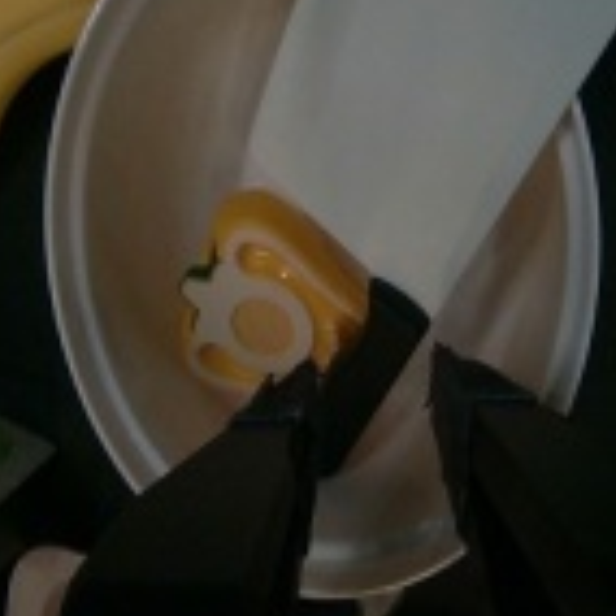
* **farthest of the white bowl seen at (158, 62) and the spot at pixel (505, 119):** the white bowl seen at (158, 62)
